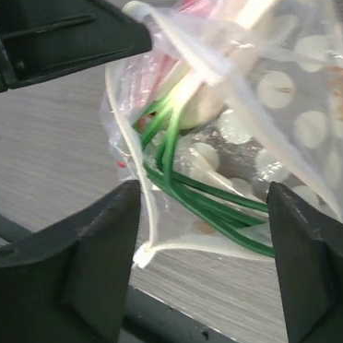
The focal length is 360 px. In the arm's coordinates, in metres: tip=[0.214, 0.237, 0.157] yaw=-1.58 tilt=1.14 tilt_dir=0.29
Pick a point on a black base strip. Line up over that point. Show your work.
Black base strip: at (191, 334)
Spot straight below the gripper: (310, 203)
Error right in the picture ≈ -0.110 m
Error up in the picture ≈ -0.111 m
Picture right, in the arm's axes = (cos(yaw), sin(yaw)) = (cos(-1.58), sin(-1.58)) = (-0.009, -1.000)
Picture up, in the arm's axes = (-sin(yaw), cos(yaw)) = (1.000, -0.009)
Move = error right * picture right + error up * picture up = -0.110 * (-0.009, -1.000) + (-0.111) * (1.000, -0.009) = (-0.110, 0.111) m
New position = tip + move = (0.214, 0.237) + (-0.110, 0.111) = (0.104, 0.348) m
Distance to move = sqrt((-0.110)^2 + 0.111^2) = 0.156 m
Lined up already (within 0.02 m)? 0.156 >= 0.02, so no
